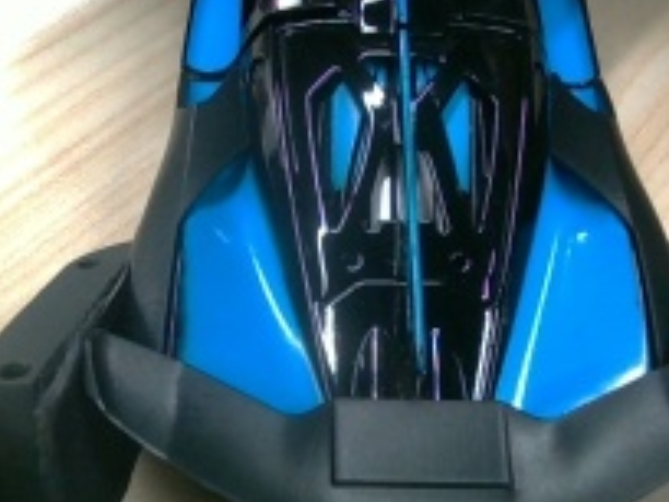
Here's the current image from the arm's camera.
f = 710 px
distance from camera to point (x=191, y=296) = 7 cm.
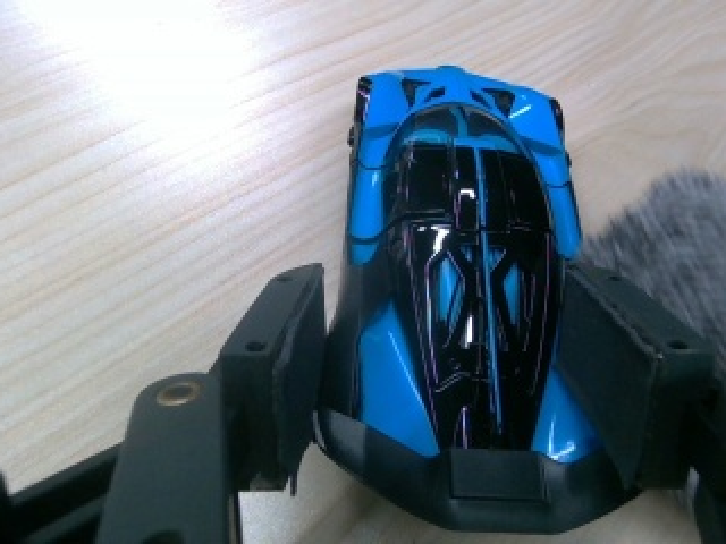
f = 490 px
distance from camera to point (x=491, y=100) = 15 cm.
